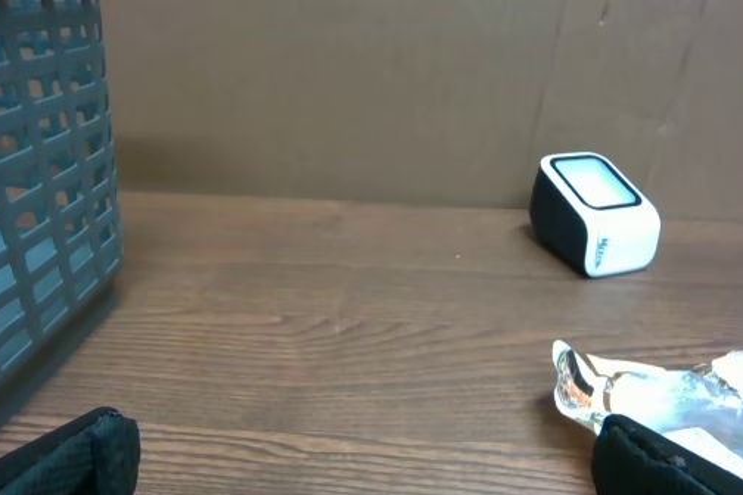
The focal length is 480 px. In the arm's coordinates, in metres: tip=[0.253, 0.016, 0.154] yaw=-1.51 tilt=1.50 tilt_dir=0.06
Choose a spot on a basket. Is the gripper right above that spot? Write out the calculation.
Basket: pixel (3, 218)
Spot straight below the gripper: below the picture
Offset right in the picture ≈ -0.193 m
Offset up in the picture ≈ 0.168 m
Picture right, in the arm's axes = (cos(yaw), sin(yaw)) = (cos(-1.51), sin(-1.51)) = (0.061, -0.998)
Picture up, in the arm's axes = (-sin(yaw), cos(yaw)) = (0.998, 0.061)
Move = offset right · picture right + offset up · picture up = -0.193 · (0.061, -0.998) + 0.168 · (0.998, 0.061) = (0.156, 0.203) m
New position = tip + move = (0.253, 0.016) + (0.156, 0.203) = (0.409, 0.219) m
Length of the move = √(0.156² + 0.203²) = 0.256 m
Lined up (within 0.02 m)? 0.256 ≥ 0.02, so no
